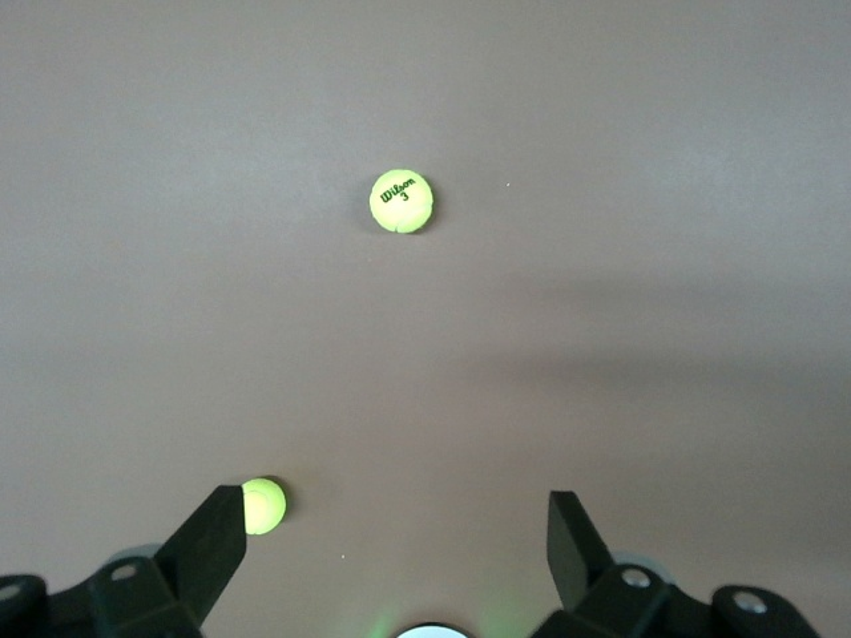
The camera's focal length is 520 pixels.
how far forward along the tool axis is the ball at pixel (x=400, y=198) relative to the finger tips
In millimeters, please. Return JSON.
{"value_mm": 393}

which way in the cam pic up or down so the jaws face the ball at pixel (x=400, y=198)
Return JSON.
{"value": "up"}

